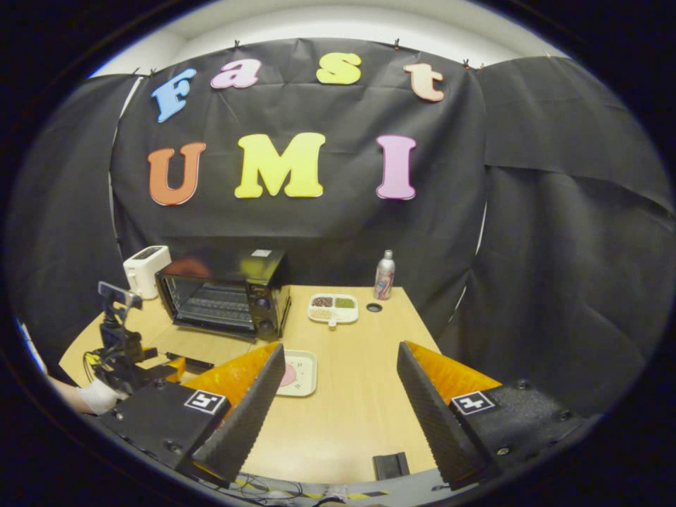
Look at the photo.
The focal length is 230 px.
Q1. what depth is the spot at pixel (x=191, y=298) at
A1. I'd say 58.1 cm.

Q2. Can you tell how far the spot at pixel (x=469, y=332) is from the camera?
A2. About 92.2 cm from the camera.

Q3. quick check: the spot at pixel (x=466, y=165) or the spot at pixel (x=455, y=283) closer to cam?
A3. The spot at pixel (x=466, y=165), I think.

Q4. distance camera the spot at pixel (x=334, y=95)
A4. About 74.0 cm.

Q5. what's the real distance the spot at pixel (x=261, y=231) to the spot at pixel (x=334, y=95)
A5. About 74.5 cm, straight-line.

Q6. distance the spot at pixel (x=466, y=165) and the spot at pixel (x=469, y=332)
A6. They're about 90.8 cm apart.

